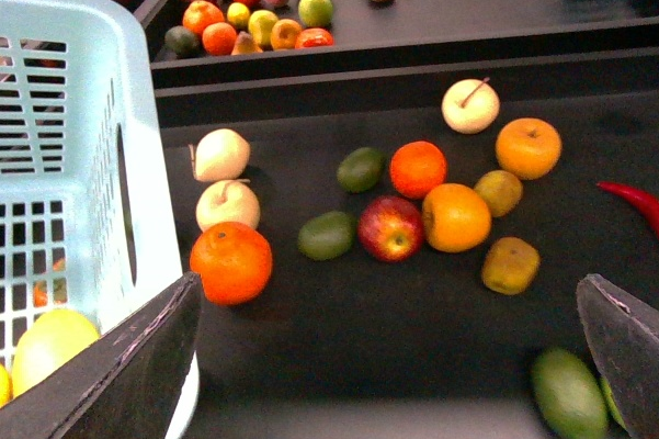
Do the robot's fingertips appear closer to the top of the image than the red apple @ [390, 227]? No.
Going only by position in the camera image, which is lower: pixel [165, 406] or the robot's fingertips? Pixel [165, 406].
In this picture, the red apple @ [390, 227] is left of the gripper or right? Right.
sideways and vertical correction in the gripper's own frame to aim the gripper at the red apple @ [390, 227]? 0.039 m right, 0.235 m down.
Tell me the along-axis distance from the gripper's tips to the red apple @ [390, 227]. 0.364 m.
